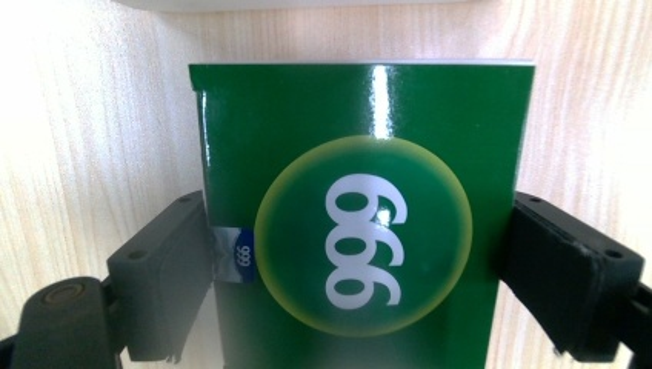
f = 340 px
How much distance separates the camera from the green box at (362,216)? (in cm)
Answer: 7.5 centimeters or so.
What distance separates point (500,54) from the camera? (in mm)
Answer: 144 millimeters or so.
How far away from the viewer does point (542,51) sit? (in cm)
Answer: 14.3 centimeters or so.
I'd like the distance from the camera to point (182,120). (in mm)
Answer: It's roughly 147 millimeters from the lens.
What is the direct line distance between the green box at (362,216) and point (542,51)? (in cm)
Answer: Approximately 12.7 centimeters.
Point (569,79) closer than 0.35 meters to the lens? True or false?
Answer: true
